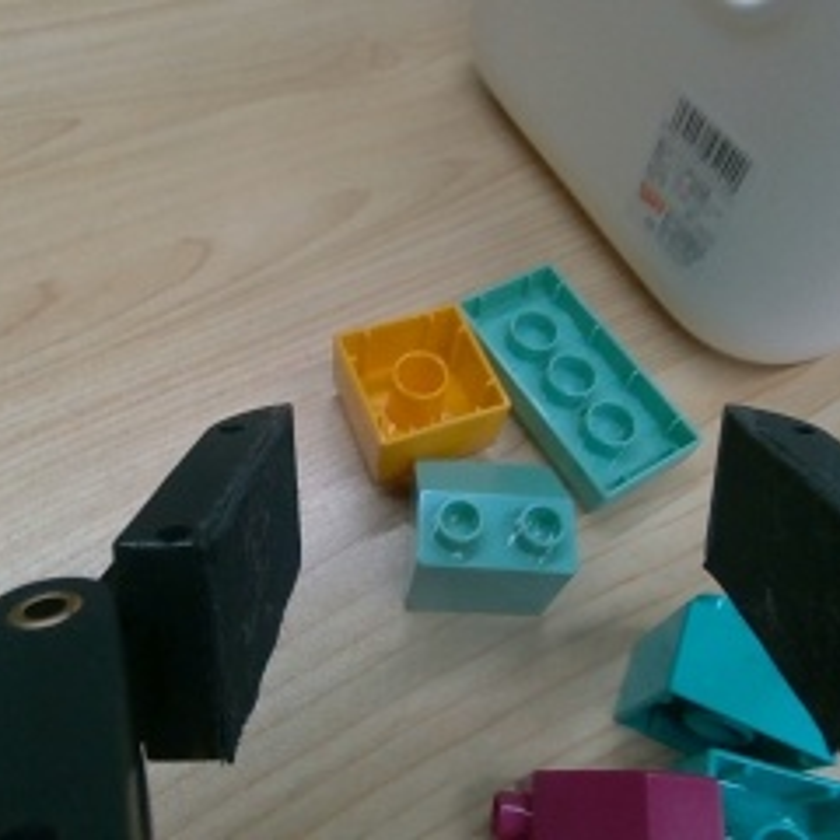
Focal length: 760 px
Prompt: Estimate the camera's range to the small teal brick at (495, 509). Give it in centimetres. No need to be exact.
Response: 15

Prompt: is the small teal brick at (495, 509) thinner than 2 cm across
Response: No.

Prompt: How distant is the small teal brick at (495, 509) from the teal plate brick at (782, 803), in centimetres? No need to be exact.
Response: 8

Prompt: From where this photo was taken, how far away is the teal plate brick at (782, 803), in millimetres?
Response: 141

